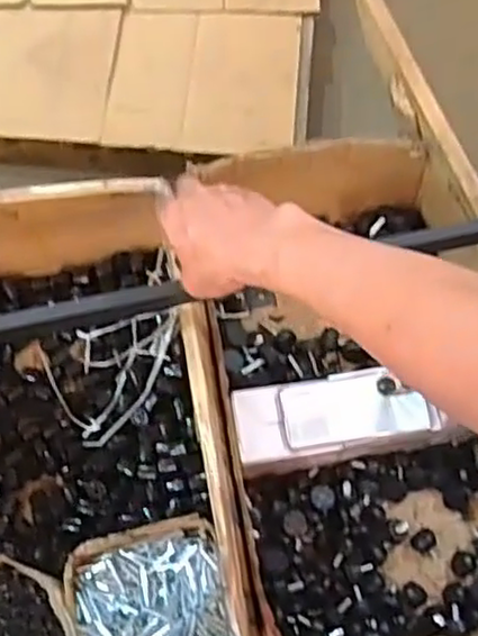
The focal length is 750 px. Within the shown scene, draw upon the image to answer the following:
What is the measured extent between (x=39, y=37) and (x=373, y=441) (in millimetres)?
1535

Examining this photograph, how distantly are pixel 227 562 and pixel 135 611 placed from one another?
14.6 cm

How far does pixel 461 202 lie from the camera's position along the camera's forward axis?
2.791 ft

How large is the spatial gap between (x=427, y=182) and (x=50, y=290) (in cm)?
48.8

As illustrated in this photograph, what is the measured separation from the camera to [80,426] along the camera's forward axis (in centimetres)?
85.4

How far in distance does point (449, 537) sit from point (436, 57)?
1662 millimetres

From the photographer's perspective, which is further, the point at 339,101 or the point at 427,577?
the point at 339,101

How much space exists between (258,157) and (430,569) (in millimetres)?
507

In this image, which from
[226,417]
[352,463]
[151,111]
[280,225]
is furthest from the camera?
[151,111]

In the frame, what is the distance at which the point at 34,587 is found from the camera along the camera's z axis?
72.8cm

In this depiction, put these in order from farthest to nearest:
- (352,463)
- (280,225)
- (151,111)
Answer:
(151,111) → (352,463) → (280,225)

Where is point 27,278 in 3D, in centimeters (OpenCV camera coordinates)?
(-25.8, -4.7, 93.0)

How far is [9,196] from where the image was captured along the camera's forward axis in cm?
81.9

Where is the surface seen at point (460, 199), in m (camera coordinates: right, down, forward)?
(0.251, -0.133, 0.852)

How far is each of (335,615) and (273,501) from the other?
13.6 centimetres

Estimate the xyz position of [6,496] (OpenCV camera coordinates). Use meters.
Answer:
(-0.259, 0.199, 0.828)

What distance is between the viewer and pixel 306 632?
2.446 ft

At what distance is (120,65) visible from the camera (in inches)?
75.04

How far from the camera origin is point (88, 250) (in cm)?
88.7

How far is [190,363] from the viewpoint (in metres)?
0.74

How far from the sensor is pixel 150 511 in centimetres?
79.9

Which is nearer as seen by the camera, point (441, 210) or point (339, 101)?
point (441, 210)

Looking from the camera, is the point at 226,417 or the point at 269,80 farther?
the point at 269,80
